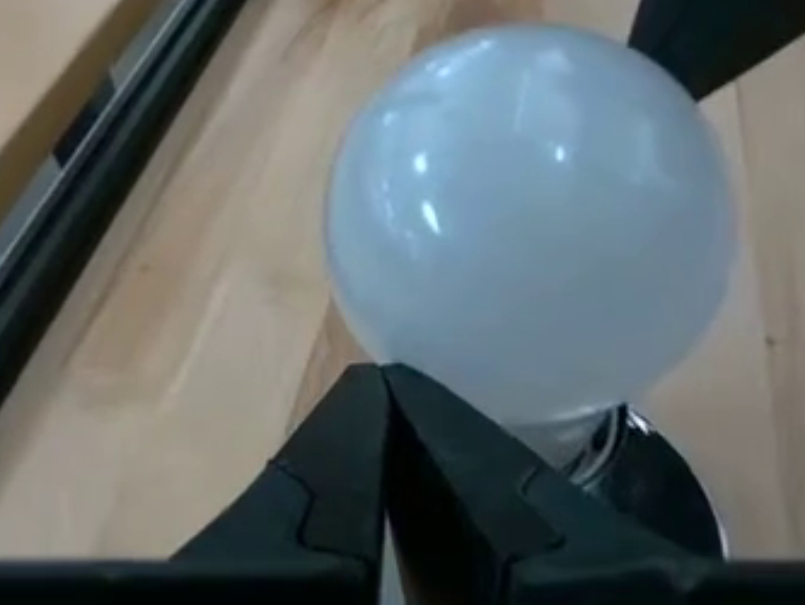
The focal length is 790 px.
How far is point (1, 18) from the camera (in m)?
0.464
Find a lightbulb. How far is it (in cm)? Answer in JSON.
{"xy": [530, 216], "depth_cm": 10.2}
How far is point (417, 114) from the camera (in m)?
0.112
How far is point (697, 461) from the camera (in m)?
0.213
